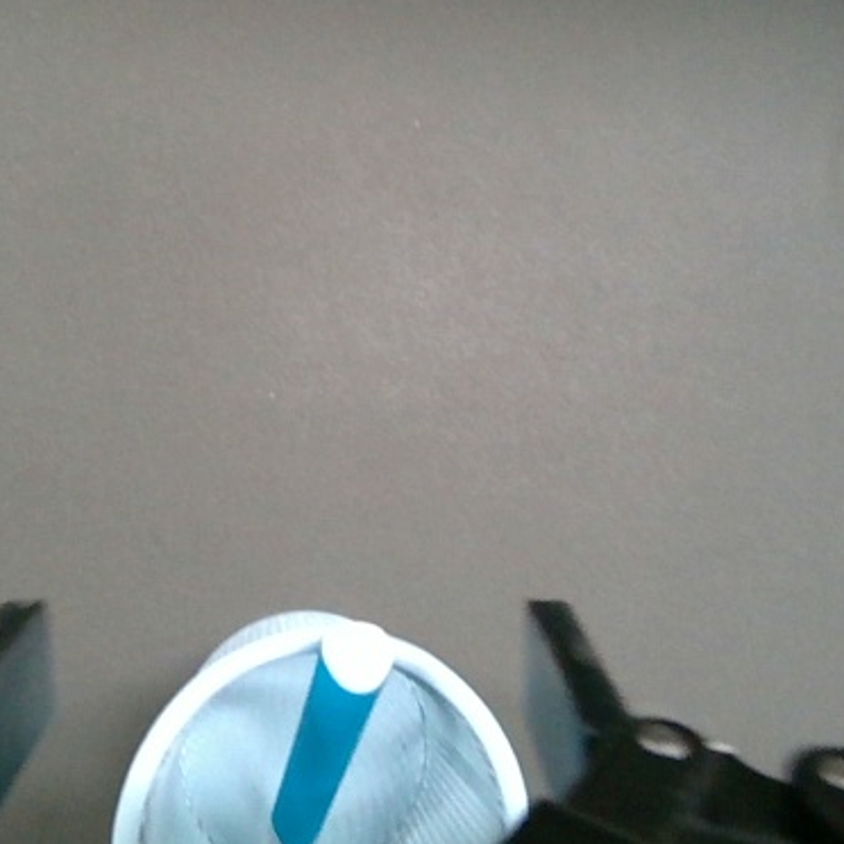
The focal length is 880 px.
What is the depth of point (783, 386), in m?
0.320
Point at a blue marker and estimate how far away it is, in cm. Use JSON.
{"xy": [357, 654], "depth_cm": 17.4}
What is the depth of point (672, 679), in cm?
29.2
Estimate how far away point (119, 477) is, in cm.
28.8
